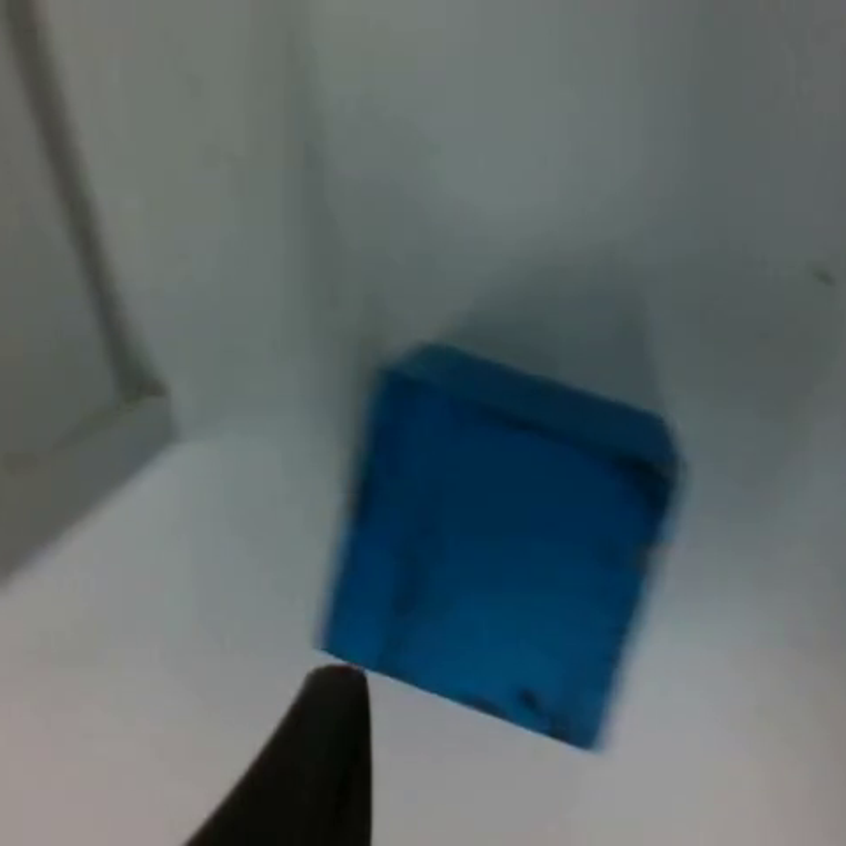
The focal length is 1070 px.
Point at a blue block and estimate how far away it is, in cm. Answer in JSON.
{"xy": [513, 497], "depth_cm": 16.8}
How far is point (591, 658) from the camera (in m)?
0.170
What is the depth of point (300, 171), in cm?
21.5
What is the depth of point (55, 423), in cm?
18.9
